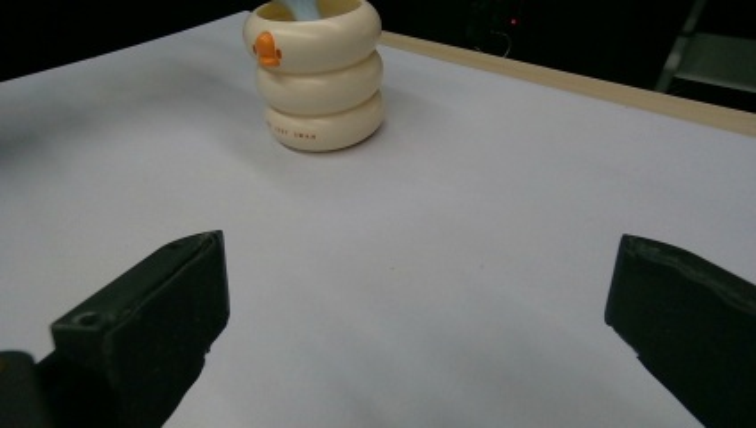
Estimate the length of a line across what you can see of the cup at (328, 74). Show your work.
Actual size ≈ 9.4 cm
Edge pixels: (257, 77), (382, 72)
Size in pixels = √((382 − 257)² + (77 − 72)²) = 125 px
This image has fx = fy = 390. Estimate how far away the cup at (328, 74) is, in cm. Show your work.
Distance = focal length × actual size / size in pixels = 390 × 9.4 / 125 = 29.3 cm
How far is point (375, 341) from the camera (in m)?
0.191
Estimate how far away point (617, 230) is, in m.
0.235
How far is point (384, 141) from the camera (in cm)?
32.7
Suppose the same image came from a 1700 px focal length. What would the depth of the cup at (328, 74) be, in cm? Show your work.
Distance = focal length × actual size / size in pixels = 1700 × 9.4 / 125 = 127.8 cm
